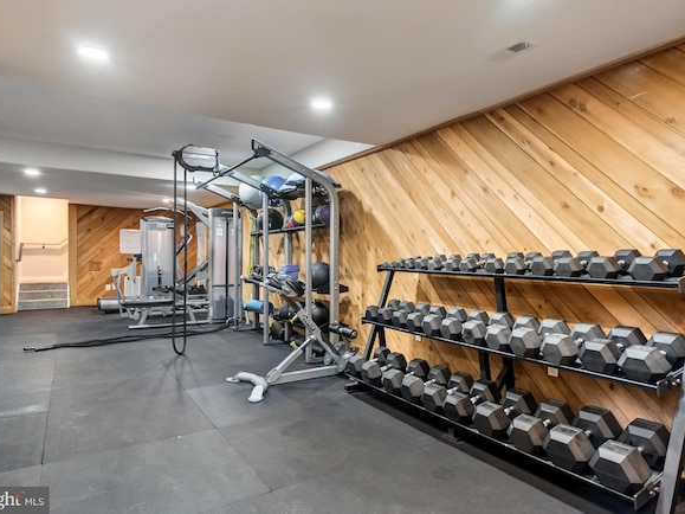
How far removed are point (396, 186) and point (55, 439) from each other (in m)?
3.20

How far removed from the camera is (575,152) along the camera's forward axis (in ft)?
8.30

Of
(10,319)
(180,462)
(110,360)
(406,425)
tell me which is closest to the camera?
(180,462)

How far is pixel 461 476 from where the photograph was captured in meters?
2.20

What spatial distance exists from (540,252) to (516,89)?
3.42 feet

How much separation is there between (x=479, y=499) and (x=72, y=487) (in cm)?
196

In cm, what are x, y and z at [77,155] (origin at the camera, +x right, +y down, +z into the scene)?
(-345, -132, 553)

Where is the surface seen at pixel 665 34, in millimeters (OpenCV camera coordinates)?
(1531, -1051, 2001)

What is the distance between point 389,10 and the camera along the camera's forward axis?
1.86 meters

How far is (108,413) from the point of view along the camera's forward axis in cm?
302

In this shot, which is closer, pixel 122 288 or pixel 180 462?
pixel 180 462

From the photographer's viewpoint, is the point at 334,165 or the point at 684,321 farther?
the point at 334,165

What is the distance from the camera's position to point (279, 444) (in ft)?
8.35

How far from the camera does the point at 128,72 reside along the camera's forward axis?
2502 millimetres

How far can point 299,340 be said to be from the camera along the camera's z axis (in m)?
5.32

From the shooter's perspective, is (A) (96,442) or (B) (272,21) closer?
(B) (272,21)

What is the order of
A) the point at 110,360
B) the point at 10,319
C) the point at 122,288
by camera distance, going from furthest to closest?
the point at 122,288, the point at 10,319, the point at 110,360

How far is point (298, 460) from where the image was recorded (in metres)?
2.36

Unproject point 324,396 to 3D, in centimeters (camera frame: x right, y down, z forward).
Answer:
(-14, 113, 343)

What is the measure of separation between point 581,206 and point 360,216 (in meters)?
2.32

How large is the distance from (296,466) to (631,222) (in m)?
2.23

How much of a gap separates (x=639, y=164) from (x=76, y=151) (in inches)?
239

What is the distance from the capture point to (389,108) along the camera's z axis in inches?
121
